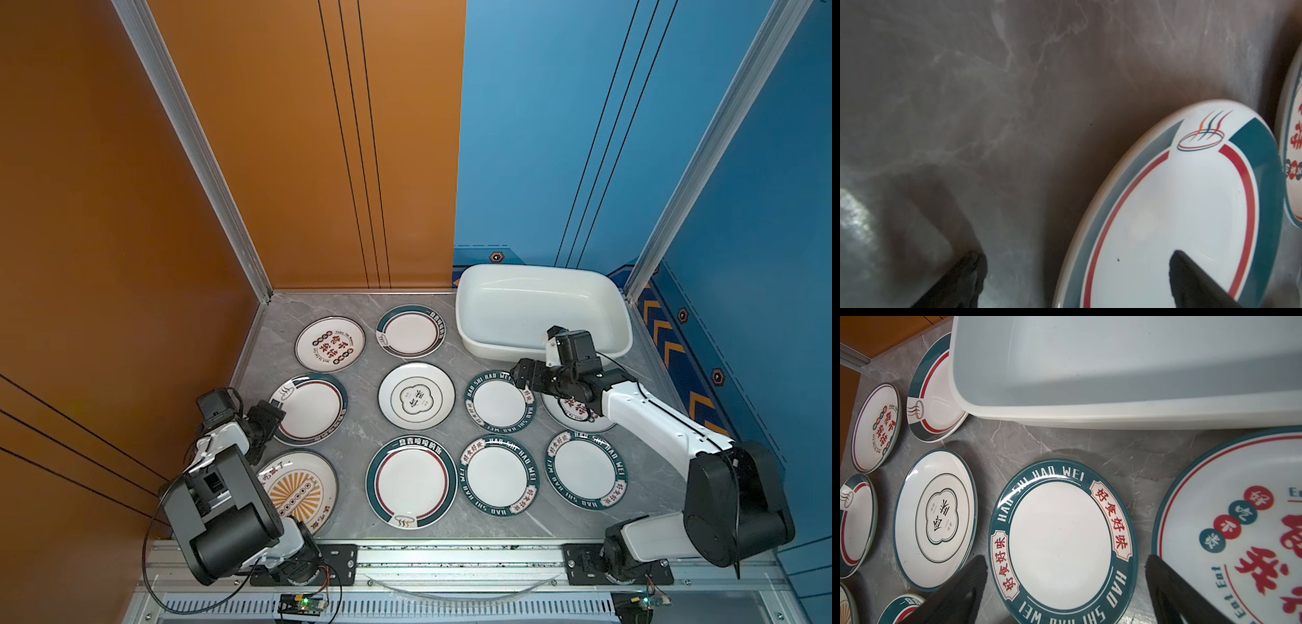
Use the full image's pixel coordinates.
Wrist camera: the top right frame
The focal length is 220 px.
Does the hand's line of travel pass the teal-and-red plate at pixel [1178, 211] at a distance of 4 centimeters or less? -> No
